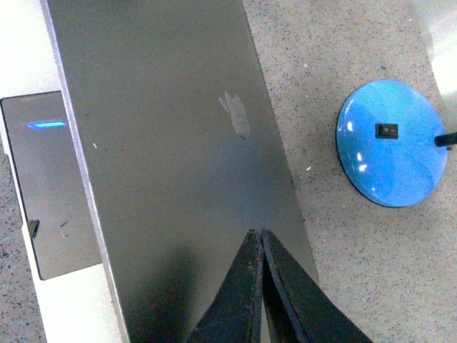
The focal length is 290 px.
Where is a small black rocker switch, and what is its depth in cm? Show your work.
Location: (387, 131)
Opposite edges: (375, 131), (398, 131)
Size in the image = 398 - 375 = 23 px
Real size ≈ 2.2 cm
Distance from the camera = focal length * real size / size in the image = 290 * 2.2 / 23 = 27.7 cm
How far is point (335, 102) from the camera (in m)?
0.305
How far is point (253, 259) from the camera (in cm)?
8.1
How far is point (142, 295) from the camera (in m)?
0.086
